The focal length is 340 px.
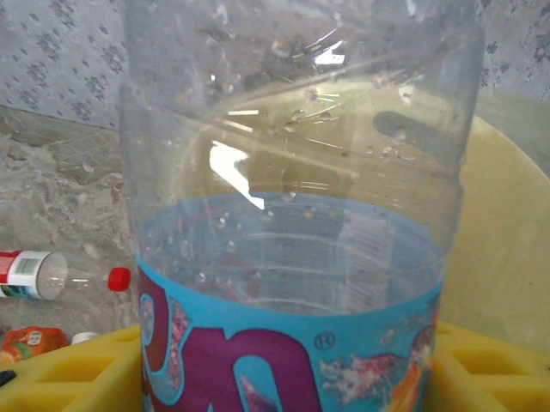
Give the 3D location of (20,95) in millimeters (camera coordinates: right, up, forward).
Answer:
(-507, 219, 657)

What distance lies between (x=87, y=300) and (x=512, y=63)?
0.629 metres

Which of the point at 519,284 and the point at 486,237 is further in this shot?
the point at 486,237

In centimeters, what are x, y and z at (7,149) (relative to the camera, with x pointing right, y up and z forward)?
(-50.5, 10.6, 62.3)

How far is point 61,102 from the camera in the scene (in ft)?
2.108

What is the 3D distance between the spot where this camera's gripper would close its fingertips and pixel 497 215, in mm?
252

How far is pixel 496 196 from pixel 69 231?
1.874ft

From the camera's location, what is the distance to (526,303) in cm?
22.0

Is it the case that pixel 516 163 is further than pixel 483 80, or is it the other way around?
pixel 483 80

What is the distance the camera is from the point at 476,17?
1.213 ft

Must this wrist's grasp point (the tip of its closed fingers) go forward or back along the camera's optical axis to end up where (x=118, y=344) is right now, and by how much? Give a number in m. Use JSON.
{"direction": "back", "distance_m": 0.019}

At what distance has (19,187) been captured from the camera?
0.574 metres

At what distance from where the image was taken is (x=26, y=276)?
1.375 ft

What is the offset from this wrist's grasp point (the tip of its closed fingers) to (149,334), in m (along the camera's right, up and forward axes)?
(-0.025, 0.011, -0.031)

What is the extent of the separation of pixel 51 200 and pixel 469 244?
2.013ft

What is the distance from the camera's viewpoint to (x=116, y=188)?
0.583 metres

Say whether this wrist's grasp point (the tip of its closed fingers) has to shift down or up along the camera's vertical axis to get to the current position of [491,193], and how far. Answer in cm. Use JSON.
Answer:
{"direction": "up", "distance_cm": 4.6}

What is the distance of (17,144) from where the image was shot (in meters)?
0.632

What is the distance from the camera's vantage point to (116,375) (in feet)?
0.205

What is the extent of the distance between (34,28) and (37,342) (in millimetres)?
472

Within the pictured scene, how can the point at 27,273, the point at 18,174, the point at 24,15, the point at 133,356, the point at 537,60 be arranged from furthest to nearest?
the point at 18,174 > the point at 24,15 > the point at 27,273 > the point at 537,60 > the point at 133,356

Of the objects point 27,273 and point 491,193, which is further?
point 27,273

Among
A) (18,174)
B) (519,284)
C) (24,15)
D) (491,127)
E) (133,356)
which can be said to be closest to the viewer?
(133,356)

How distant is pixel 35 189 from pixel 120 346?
63.2 centimetres

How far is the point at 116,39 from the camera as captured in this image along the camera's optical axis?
50.2 centimetres

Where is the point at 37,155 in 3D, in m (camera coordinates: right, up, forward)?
(-0.445, 0.094, 0.618)

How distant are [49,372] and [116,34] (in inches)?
21.86
